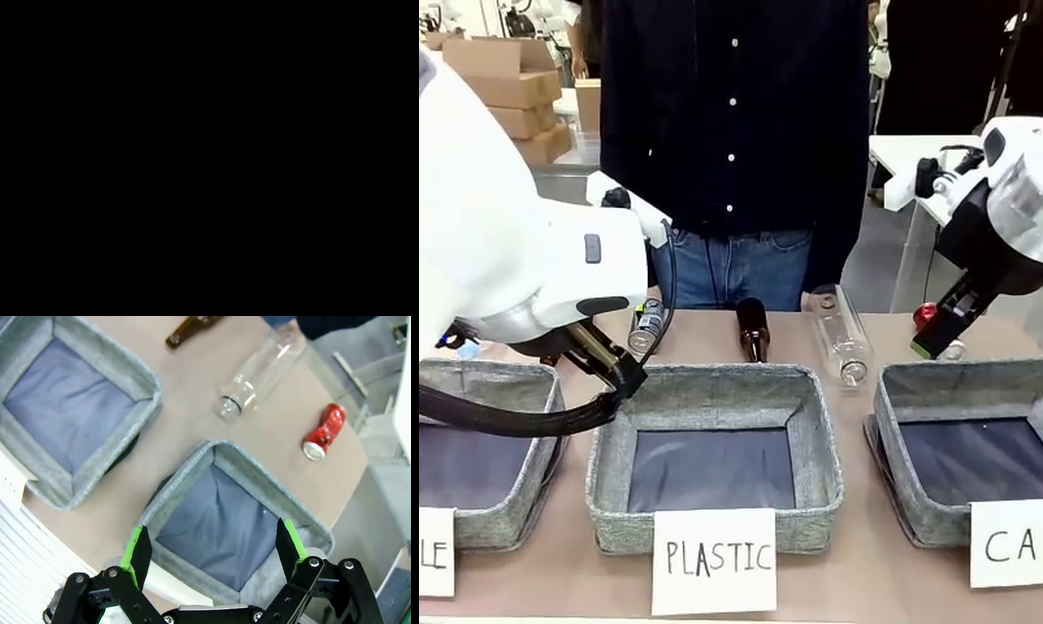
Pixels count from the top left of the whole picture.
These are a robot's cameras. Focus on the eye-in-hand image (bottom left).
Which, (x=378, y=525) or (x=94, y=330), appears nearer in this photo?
(x=94, y=330)

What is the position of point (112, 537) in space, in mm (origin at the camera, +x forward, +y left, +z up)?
(364, 156, -104)

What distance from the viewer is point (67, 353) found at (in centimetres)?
32.3

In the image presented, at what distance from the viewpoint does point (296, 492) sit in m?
0.453

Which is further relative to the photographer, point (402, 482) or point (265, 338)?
point (402, 482)

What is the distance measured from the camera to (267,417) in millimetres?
430

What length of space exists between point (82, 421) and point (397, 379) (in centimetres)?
209.5

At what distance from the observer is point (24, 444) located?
12.09 inches

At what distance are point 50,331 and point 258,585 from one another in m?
0.614

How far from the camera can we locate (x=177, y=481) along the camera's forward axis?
0.288 m

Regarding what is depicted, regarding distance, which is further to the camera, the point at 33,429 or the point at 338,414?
the point at 338,414

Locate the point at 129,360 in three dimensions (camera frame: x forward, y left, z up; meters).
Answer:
(0.267, 0.098, 0.149)

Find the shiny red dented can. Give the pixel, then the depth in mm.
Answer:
(324, 431), 423 mm

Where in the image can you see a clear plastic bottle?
[257, 374]

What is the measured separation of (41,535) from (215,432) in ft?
1.174

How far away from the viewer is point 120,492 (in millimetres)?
365

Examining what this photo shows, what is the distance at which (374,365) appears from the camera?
4.613 ft

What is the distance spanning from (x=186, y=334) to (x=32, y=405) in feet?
0.963

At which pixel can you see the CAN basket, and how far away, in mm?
(226,524), 408 mm

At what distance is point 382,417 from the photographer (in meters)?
1.449
